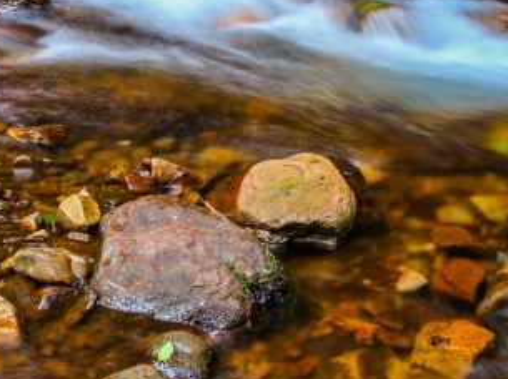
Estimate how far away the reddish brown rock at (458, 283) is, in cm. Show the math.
Opposite edges: (435, 268), (482, 286)
True span ≈ 19.5 cm
Span in the image = √((482 − 435)² + (286 − 268)²) = 50 px
Focal length ≈ 760 px
Distance from the camera = focal length × true span ÷ span in the image = 760 × 19.5 ÷ 50 = 296.4 cm
